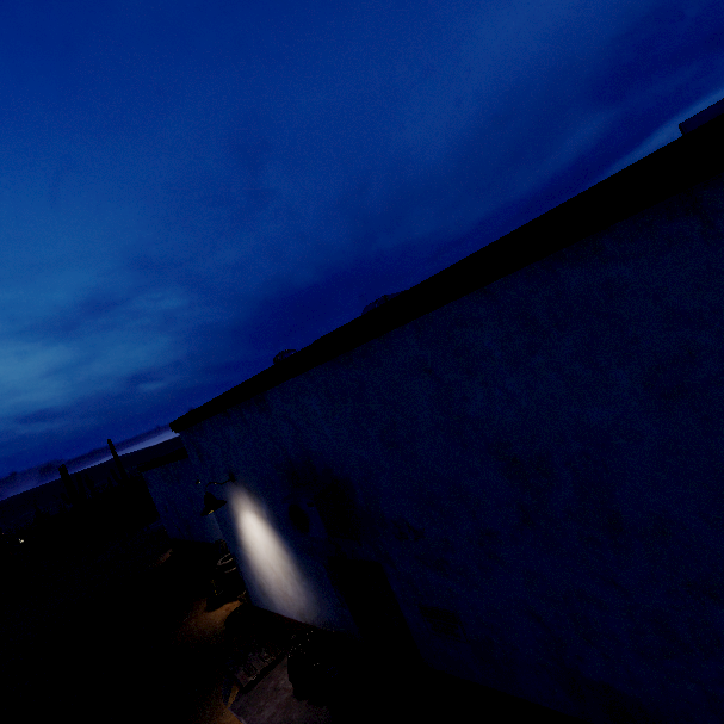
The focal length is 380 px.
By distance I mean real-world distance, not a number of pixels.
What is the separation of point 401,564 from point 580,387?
124 inches

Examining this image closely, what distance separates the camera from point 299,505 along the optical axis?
196 inches

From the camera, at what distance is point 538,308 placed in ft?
9.19

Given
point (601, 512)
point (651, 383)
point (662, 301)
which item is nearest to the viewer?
point (662, 301)

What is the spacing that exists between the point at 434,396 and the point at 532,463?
99 centimetres

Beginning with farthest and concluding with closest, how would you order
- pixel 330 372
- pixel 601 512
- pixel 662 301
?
1. pixel 330 372
2. pixel 601 512
3. pixel 662 301

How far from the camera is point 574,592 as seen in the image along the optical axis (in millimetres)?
3282

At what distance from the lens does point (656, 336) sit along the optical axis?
7.88 ft

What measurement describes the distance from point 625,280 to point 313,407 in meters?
3.56

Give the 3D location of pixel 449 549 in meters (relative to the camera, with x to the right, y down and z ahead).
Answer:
(0.92, 1.98, 4.08)

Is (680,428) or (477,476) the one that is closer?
(680,428)

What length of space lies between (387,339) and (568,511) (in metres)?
2.12

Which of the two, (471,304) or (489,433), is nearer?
(471,304)

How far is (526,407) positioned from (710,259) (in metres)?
1.47

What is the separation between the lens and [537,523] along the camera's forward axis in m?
3.32

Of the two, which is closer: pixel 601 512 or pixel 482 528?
pixel 601 512

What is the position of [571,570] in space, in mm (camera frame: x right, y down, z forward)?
(1758, 1747, 3239)

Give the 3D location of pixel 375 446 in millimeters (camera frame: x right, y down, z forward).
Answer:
(150, 963, 4361)

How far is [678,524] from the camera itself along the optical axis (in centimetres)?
263

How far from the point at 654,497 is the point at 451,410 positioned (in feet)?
5.13

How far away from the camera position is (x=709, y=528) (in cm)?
252

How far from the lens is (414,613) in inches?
188

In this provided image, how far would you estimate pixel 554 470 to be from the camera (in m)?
3.09
